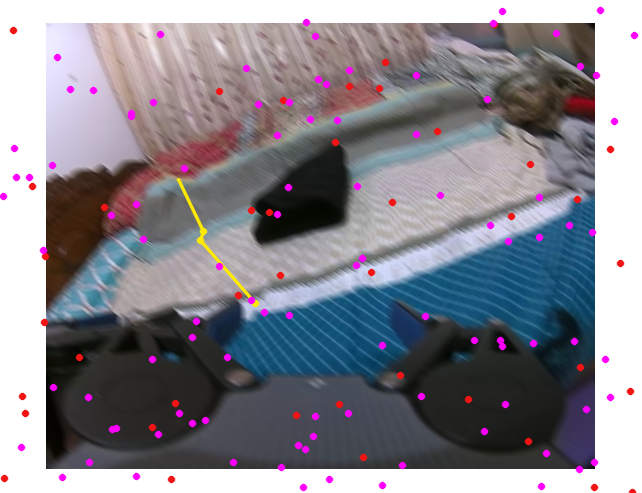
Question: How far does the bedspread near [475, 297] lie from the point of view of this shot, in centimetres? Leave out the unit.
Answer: 21

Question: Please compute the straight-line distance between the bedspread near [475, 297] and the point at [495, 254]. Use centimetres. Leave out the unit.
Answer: 6

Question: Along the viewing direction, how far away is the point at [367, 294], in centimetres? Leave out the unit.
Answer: 28

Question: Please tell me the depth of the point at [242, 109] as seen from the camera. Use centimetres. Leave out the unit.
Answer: 130

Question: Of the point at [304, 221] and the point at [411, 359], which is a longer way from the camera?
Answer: point at [304, 221]

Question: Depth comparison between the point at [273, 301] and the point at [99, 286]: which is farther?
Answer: point at [99, 286]

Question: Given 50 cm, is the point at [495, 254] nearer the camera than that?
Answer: Yes.

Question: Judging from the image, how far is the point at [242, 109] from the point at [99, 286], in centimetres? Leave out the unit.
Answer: 119

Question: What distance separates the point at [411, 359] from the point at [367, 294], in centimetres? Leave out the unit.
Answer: 22

